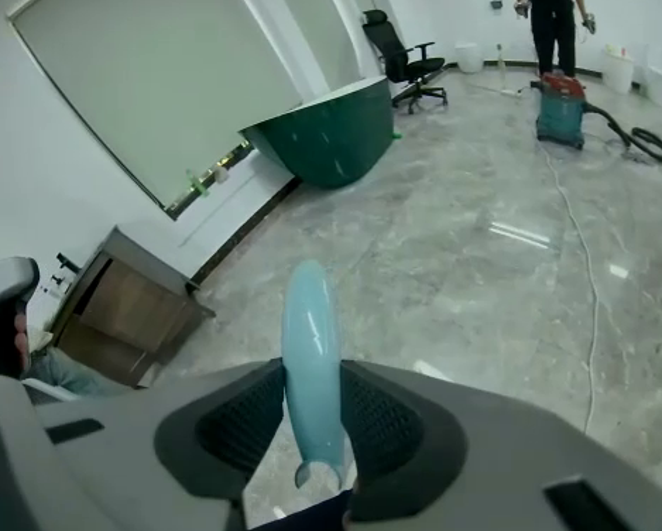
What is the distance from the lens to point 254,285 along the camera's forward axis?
128.5cm

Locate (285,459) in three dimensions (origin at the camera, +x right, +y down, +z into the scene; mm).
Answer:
(-151, 713, 618)

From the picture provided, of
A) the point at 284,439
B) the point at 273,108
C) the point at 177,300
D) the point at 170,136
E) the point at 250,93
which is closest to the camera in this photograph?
the point at 284,439

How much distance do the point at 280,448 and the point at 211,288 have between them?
120.4cm

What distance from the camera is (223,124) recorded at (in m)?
1.39

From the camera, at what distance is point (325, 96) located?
63.85 inches

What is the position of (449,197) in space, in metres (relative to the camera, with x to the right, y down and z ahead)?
(0.664, -0.377, 1.096)

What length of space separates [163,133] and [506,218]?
2169mm

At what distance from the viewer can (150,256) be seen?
3.858 ft

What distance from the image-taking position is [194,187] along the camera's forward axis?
1412 millimetres

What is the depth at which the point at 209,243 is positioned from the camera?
59.53 inches

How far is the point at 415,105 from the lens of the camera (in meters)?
2.13

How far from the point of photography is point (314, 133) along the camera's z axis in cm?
111.6

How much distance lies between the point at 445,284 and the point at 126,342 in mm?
1623

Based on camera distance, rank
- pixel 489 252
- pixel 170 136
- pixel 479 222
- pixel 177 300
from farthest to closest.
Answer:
1. pixel 170 136
2. pixel 177 300
3. pixel 479 222
4. pixel 489 252

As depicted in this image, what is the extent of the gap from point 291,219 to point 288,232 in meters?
0.14

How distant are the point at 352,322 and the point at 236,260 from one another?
42.28 inches

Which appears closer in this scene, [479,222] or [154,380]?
[479,222]

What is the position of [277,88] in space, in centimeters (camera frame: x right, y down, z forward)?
(-45.3, -159.1, 155.1)

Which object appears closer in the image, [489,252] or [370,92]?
[489,252]

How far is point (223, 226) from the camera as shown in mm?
1546

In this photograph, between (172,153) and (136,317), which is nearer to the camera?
(136,317)

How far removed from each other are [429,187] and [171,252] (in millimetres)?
1812
